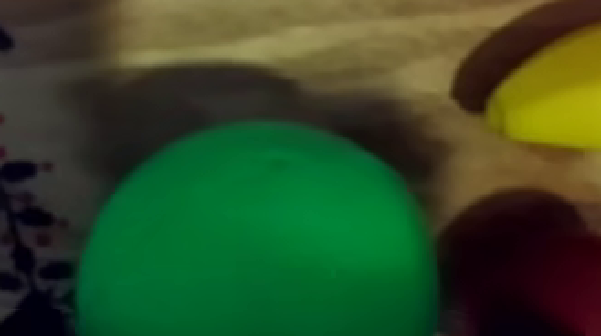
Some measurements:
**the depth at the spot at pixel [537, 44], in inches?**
roughly 6.3in

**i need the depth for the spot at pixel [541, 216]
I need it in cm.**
roughly 18.4cm

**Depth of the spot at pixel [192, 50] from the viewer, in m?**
roughly 0.150m

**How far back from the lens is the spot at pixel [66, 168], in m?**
roughly 0.153m

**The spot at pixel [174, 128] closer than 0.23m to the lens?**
yes

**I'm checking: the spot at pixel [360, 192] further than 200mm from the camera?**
no

